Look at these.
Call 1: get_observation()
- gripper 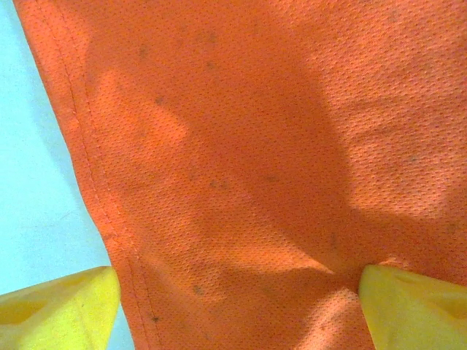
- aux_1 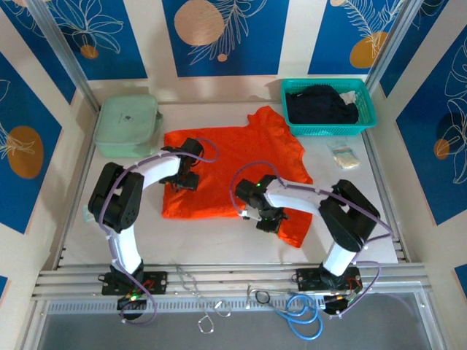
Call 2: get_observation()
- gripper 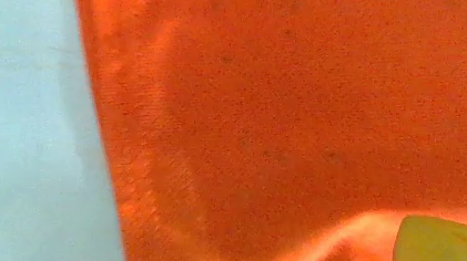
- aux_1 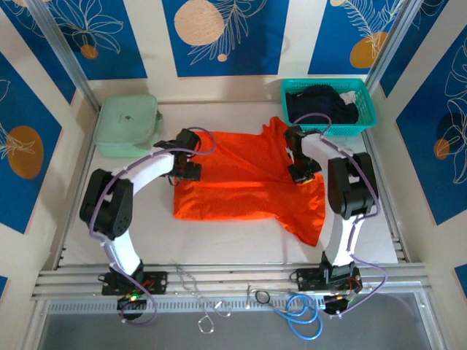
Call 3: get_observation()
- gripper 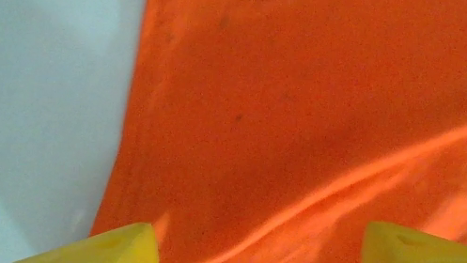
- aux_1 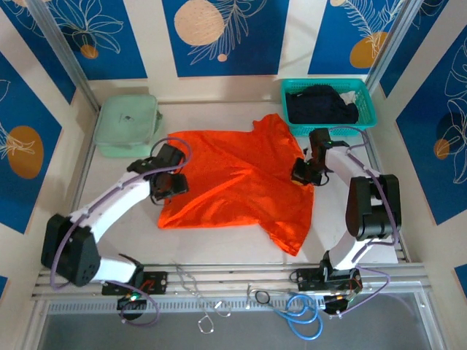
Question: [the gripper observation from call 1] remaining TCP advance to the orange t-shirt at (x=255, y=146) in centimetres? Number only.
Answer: 1.8

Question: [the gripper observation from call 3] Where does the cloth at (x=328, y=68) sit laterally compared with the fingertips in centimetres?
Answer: right 3.5

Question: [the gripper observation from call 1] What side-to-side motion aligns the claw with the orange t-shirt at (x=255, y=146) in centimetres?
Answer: right 0.5

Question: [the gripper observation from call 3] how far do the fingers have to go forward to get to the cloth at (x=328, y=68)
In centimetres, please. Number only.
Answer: 10.7

